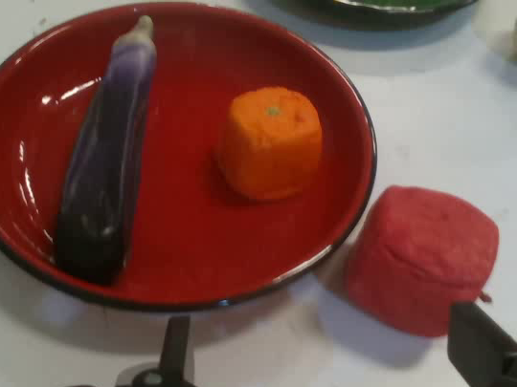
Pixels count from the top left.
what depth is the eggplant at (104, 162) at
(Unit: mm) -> 331 mm.
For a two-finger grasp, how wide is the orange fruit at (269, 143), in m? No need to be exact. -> 0.06 m.
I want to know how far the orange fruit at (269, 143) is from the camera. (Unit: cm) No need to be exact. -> 33 cm.
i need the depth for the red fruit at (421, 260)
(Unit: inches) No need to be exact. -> 11 in.
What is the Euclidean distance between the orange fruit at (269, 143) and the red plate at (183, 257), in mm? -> 83 mm.
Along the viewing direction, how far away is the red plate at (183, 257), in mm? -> 340 mm.
